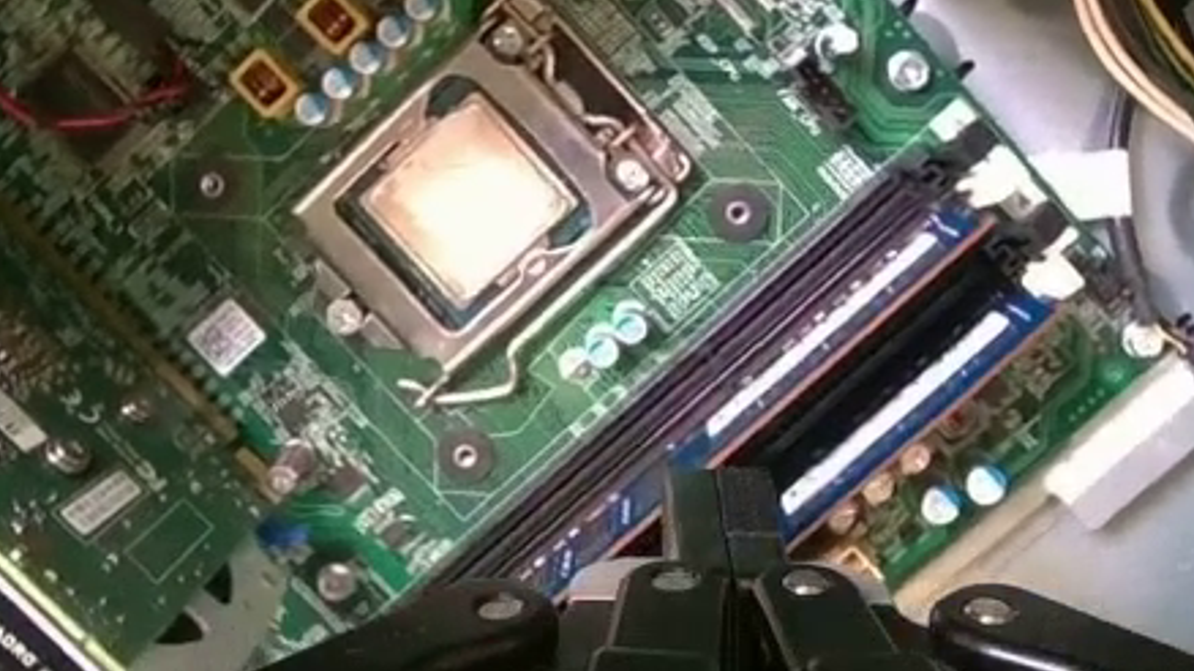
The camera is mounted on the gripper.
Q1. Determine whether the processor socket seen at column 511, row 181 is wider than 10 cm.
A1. no

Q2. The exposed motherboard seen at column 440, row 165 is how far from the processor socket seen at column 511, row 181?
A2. 1.4 cm

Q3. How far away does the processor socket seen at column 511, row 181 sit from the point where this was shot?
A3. 21.1 cm

